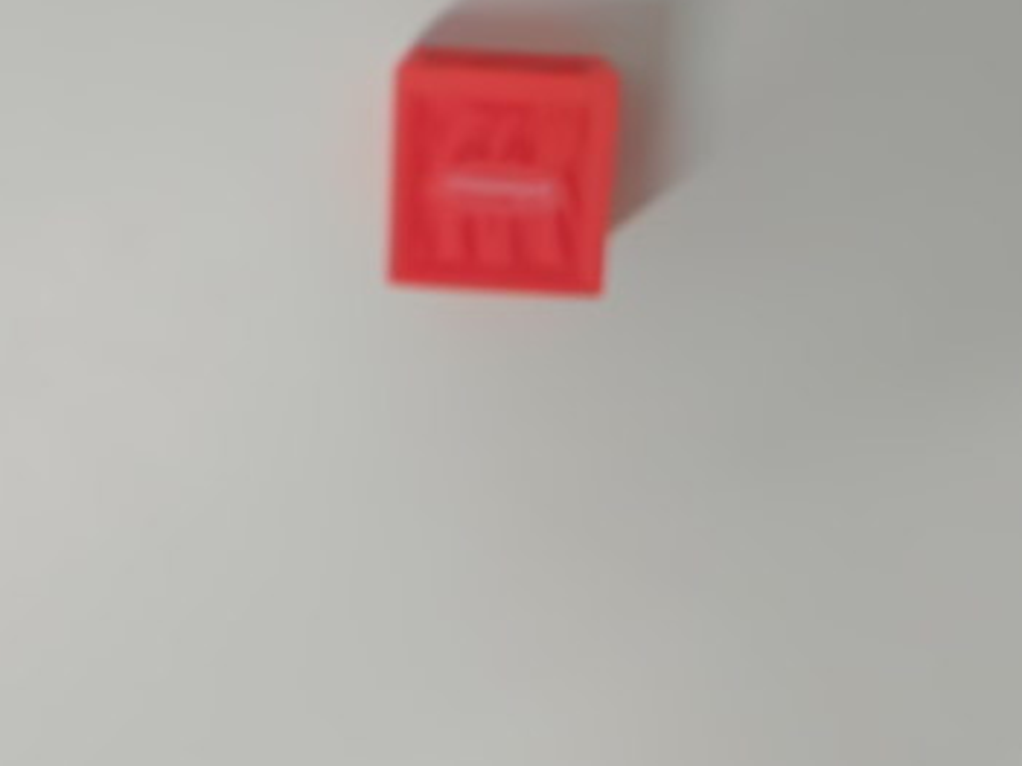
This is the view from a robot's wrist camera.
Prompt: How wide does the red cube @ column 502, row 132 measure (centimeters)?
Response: 5.2 cm.

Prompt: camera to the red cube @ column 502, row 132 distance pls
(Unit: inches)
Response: 13.9 in.

